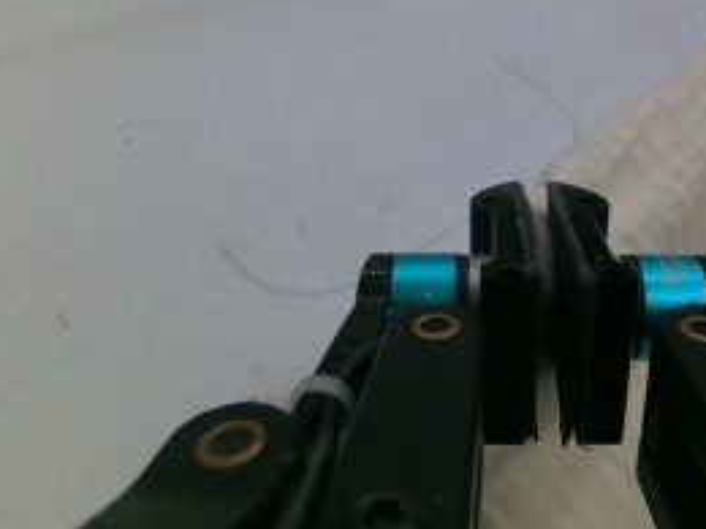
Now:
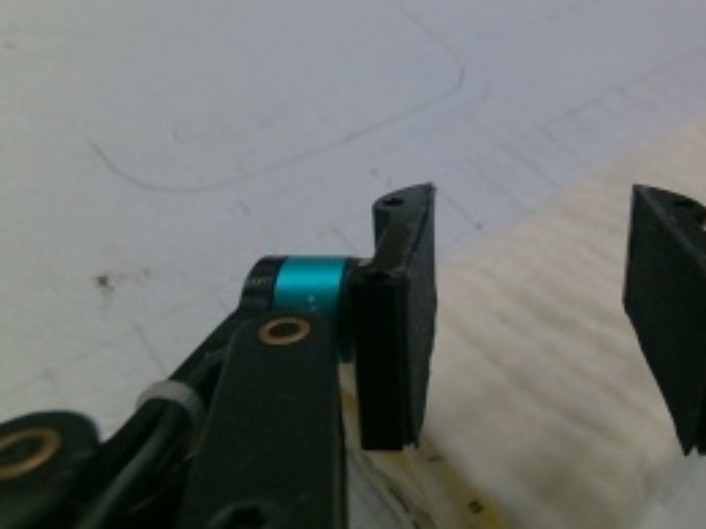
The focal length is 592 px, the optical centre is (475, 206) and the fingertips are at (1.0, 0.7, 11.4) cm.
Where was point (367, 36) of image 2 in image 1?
[471, 96]
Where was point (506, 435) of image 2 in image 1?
out of view
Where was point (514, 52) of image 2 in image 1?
[621, 98]
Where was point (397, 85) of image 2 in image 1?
[510, 149]
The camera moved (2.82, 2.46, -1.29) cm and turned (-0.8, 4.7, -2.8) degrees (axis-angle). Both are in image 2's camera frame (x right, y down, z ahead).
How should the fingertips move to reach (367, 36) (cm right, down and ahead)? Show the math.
Same point in image 1: (471, 96)
Lens distortion: small
Corrected for the turn = (471, 96) rotated by (0.8, -4.7, 2.8) degrees = (428, 86)
Parallax in x = 428 - 367 = 61 px
Pixels from centre = 428 - 475 = -47 px
Depth = (focal length × move right - pixels from centre × move ahead) / parallax = (592 × 2.82 - (-47) × (-1.29)) / 61 = (1669.44 - 60.63) / 61 = 1608.81 / 61 = 26.4 cm
Right of the camera = (x - centre x) × depth / focal length = (367 - 475) × 26.4 / 592 = -4.8 cm
Down from the camera = (y - centre y) × depth / focal length = (36 - 206) × 26.4 / 592 = -7.6 cm
From the fingertips = (right, down, depth) - fingertips = (-4.8, -7.6, 26.4) - (1.0, 0.7, 11.4) = (-5.8, -8.3, 15.0) cm
Between the fingers? no
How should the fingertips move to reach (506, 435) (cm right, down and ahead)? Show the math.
Same point in image 1: out of view, so can't triangulate
Depth by eye ≈ 12.8 cm
Right of the camera = (x - centre x) × depth / focal length = (506 - 475) × 12.8 / 592 = 0.7 cm
Down from the camera = (y - centre y) × depth / focal length = (435 - 206) × 12.8 / 592 = 5.0 cm
From the fingertips = (right, down, depth) - fingertips = (0.7, 5.0, 12.8) - (1.0, 0.7, 11.4) = (-0.3, 4.3, 1.4) cm
Between the fingers? no
